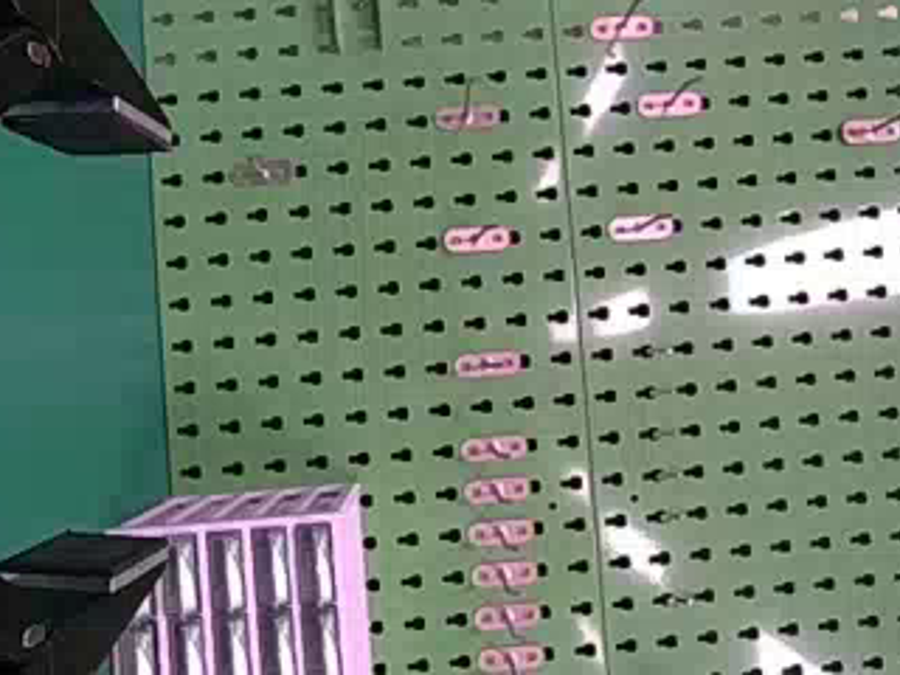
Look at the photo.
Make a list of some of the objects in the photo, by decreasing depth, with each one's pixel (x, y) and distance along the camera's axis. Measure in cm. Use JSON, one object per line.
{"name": "pink pegboard hook", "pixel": [676, 102], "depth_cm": 74.3}
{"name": "pink pegboard hook", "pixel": [476, 116], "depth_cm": 73.7}
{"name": "pink pegboard hook", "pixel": [651, 226], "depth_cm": 73.7}
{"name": "pink pegboard hook", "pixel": [485, 237], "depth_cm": 72.8}
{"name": "pink pegboard hook", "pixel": [487, 364], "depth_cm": 72.8}
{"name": "pink pegboard hook", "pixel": [504, 448], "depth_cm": 72.5}
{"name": "pink pegboard hook", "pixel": [516, 487], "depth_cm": 72.3}
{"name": "pink pegboard hook", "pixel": [518, 532], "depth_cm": 72.0}
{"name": "pink pegboard hook", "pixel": [510, 575], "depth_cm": 71.9}
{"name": "pink pegboard hook", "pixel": [516, 617], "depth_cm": 71.8}

